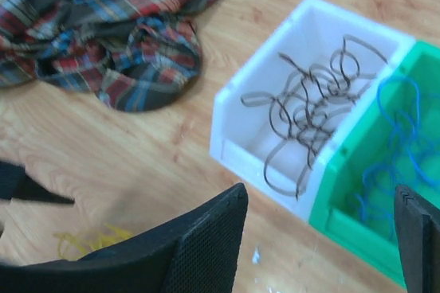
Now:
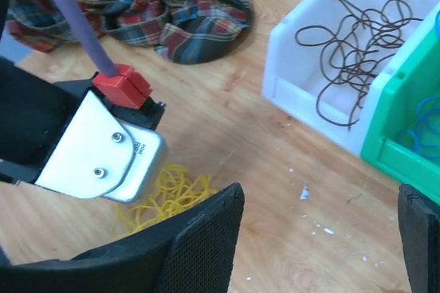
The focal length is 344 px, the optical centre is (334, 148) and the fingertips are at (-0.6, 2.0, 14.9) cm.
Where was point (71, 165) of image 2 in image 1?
out of view
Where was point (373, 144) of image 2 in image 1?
[320, 215]
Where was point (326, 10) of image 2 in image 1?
[273, 70]
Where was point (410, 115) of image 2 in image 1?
[357, 181]
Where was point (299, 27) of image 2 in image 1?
[244, 90]
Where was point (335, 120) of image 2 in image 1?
[283, 188]
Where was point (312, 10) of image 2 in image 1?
[258, 71]
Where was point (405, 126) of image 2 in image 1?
[352, 189]
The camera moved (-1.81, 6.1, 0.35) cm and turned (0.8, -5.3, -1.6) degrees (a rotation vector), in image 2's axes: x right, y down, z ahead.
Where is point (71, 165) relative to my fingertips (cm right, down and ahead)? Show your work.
Same point in image 1: out of view, so can't triangulate
Depth ≈ 16.9 cm
Right of the camera ≈ -13.1 cm
Down from the camera ≈ 0.9 cm
Offset = (right, down, depth) − fingertips = (-13.1, 0.9, 16.9) − (-0.6, 2.0, 14.9) = (-12.5, -1.1, 2.0) cm
Would the fingertips close on that exact spot? no
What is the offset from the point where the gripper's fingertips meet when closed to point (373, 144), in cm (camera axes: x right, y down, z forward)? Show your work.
Same point in image 1: (320, 215)
Lens distortion: small
Corrected for the turn = (320, 215) rotated by (-0.8, 5.3, 1.6) degrees = (350, 220)
Disparity in y = 220 − 144 = 76 px
Pixels from centre = 220 − 148 = 72 px
Depth = (focal length × move down − pixels from centre × move ahead) / disparity = (344 × 6.1 − 72 × 0.35) / 76 = (2098.4 − 25.2) / 76 = 2073.2 / 76 = 27.3 cm
Right of the camera = (x − centre x) × depth / focal length = (373 − 334) × 27.3 / 344 = 3.1 cm
Down from the camera = (y − centre y) × depth / focal length = (144 − 148) × 27.3 / 344 = -0.3 cm
Offset = (right, down, depth) − fingertips = (3.1, -0.3, 27.3) − (-0.6, 2.0, 14.9) = (3.7, -2.3, 12.4) cm
Would the fingertips close on that exact spot? no
